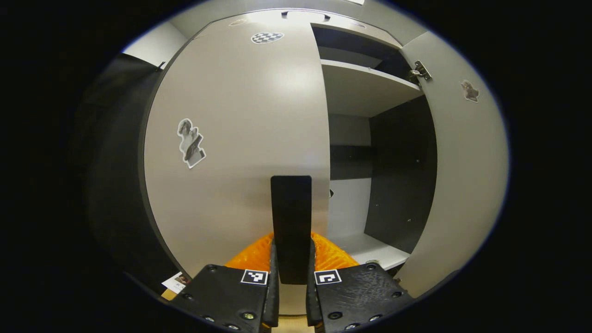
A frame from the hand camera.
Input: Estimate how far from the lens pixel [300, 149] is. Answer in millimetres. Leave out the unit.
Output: 147
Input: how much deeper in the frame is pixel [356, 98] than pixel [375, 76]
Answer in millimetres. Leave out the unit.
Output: 110
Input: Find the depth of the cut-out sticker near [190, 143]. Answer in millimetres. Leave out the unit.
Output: 132
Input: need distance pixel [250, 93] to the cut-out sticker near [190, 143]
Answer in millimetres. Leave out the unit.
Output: 90
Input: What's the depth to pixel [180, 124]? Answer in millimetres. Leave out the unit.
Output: 128
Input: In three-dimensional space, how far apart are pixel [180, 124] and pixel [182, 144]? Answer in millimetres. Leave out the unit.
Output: 29
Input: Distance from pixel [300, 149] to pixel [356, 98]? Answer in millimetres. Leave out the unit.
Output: 258
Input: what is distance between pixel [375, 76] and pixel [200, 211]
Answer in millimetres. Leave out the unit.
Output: 344
